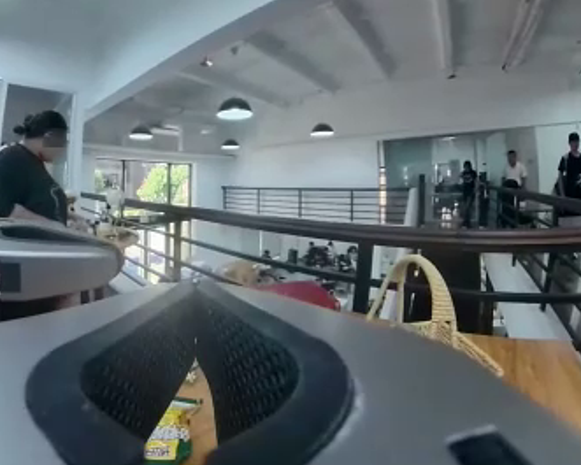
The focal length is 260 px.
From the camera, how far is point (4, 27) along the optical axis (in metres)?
1.19

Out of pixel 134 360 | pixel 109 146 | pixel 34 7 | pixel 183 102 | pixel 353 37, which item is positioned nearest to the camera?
pixel 134 360

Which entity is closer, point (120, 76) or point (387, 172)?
point (120, 76)

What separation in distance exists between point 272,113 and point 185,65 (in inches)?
184.67

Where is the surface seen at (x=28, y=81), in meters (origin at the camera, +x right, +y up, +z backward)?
(-2.906, 1.593, -1.695)

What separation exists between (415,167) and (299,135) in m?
2.62

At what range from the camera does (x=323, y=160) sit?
6.22 metres

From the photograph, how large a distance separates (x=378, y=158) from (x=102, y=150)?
5.91 meters

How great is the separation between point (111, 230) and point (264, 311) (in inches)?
78.56

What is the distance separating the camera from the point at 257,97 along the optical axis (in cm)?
509.3

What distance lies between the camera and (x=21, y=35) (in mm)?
1409

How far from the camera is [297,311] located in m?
0.09

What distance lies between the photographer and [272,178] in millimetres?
6731

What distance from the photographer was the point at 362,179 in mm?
5977

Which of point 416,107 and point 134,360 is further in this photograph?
point 416,107

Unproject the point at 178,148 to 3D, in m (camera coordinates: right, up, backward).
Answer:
(-2.557, 1.909, -5.588)

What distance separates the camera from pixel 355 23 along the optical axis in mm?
3298

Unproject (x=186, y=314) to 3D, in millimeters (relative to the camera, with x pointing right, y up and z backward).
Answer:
(-39, -34, -103)

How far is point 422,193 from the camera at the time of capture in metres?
5.42

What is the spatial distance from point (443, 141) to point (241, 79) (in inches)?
167.65

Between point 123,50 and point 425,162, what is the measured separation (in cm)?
577.1

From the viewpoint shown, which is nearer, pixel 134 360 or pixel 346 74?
pixel 134 360

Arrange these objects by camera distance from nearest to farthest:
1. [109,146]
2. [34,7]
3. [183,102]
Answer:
[34,7], [109,146], [183,102]
